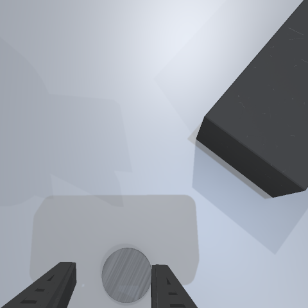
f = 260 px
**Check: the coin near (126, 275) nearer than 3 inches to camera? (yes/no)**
No

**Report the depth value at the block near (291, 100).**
The block near (291, 100) sits about 4 inches away.

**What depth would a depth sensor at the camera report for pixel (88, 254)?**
Depth: 5 inches.

